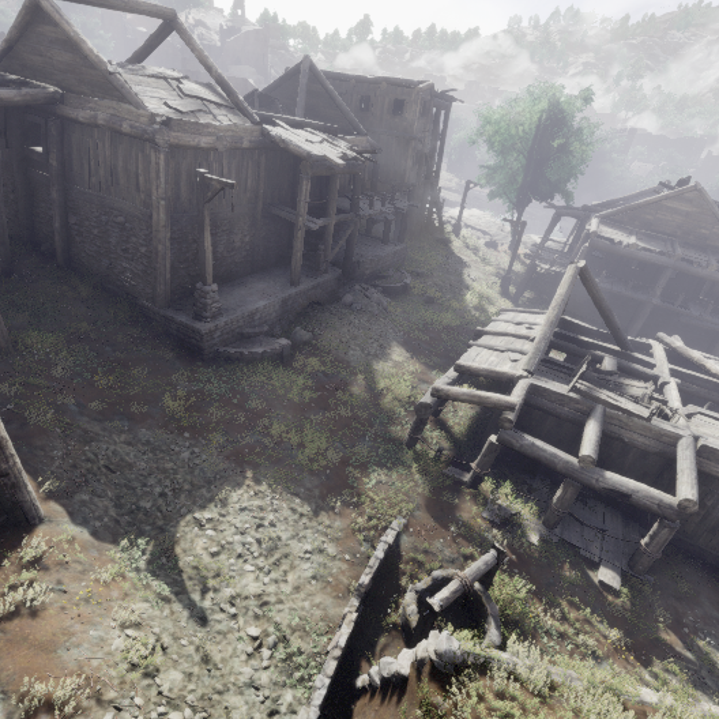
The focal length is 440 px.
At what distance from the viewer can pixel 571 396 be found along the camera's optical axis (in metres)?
13.5

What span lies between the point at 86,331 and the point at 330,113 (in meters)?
18.2

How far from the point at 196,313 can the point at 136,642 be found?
406 inches

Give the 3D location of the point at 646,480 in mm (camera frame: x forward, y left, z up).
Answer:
(13070, -8451, -3554)

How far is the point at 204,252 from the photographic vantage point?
45.4ft

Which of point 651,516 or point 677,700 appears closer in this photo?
point 677,700

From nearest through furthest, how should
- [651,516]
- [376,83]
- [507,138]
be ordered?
[651,516], [376,83], [507,138]

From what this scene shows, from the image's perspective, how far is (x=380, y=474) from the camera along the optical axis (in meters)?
13.1

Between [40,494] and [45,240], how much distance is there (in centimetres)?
1289

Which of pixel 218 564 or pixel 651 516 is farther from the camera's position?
pixel 651 516

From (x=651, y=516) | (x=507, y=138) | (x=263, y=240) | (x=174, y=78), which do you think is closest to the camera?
(x=651, y=516)

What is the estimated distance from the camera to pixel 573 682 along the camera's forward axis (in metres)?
6.11

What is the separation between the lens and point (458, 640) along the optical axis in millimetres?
6298

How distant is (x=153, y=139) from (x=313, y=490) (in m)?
11.4

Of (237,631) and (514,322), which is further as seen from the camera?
(514,322)

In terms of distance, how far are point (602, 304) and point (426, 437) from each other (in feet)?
29.3

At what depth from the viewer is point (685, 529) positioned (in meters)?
12.9

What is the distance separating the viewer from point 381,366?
1809 centimetres

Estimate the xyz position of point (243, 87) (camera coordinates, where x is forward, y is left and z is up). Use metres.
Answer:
(47.99, 13.00, 30.27)

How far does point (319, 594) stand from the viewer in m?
9.50

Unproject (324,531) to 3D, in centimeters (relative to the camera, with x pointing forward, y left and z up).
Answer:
(1090, 88, -430)

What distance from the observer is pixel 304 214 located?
1739 cm

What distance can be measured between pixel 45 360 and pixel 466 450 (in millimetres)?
13031
